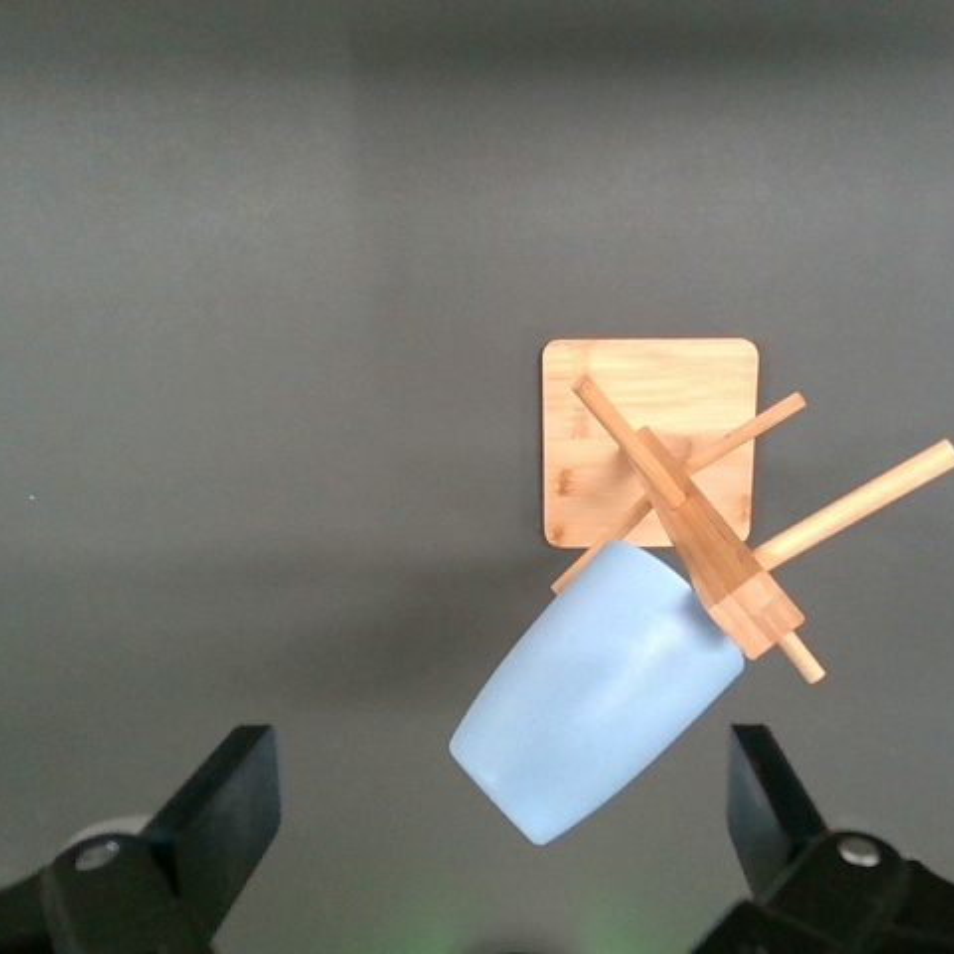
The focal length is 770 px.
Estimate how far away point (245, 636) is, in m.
0.631
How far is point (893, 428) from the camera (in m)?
0.593
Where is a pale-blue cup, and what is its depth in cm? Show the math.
Pixel: (623, 660)
Endpoints: (488, 795), (693, 590)
Size in pixels = sqrt((693 - 488)^2 + (795 - 590)^2) = 290 px
Real size ≈ 10.8 cm
Depth = focal length * real size / size in pixels = 770 * 10.8 / 290 = 28.7 cm
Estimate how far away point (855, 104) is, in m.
0.545
